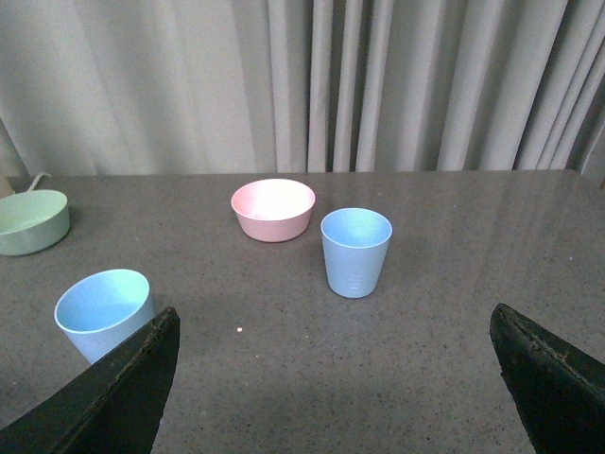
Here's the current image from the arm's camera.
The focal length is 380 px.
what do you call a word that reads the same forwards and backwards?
it's called a palindrome.
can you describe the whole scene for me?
a dark speckled tabletop holds a few pastel containers, with two light blue cups, a pink bowl and a mint green bowl. pale curtains hang behind it, and dark gripper fingers poke in from the lower left and right.
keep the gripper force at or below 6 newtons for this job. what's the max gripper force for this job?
6 newtons
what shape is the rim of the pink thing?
its rim is round, looking like an oval from this angle.
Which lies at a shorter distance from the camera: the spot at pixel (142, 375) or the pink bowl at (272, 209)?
The spot at pixel (142, 375)
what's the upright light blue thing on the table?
a light blue cup
